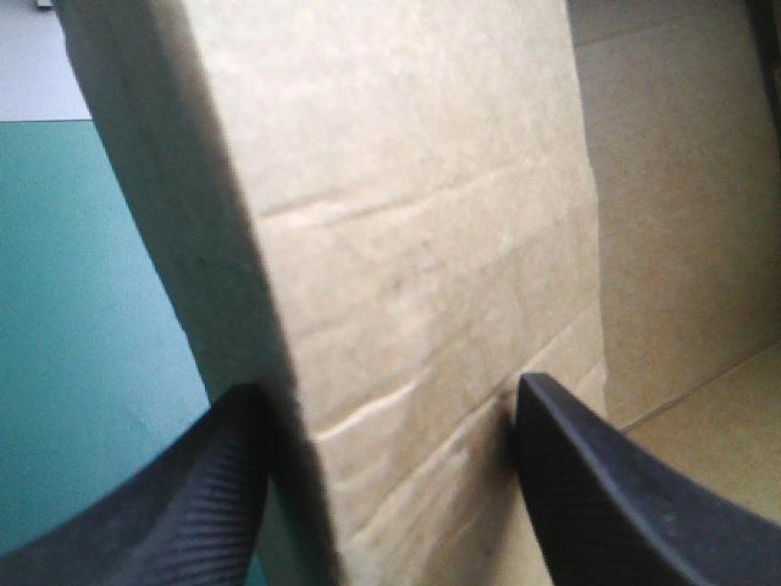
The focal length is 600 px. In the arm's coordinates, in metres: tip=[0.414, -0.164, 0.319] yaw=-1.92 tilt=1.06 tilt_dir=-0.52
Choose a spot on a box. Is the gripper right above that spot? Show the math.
Box: at (427, 243)
Going straight down, the gripper lands at: (393, 421)
Gap right in the picture ≈ -0.001 m
Gap up in the picture ≈ 0.021 m
Picture right, in the arm's axes = (cos(yaw), sin(yaw)) = (cos(-1.92), sin(-1.92)) = (-0.342, -0.940)
Picture up, in the arm's axes = (-sin(yaw), cos(yaw)) = (0.940, -0.342)
Move = gap right × picture right + gap up × picture up = -0.001 × (-0.342, -0.940) + 0.021 × (0.940, -0.342) = (0.020, -0.006) m
Target = tip + move = (0.414, -0.164) + (0.020, -0.006) = (0.434, -0.170) m
Distance to move = √(0.020² + (-0.006)²) = 0.021 m
Lined up (within 0.02 m)? 0.021 ≥ 0.02, so no
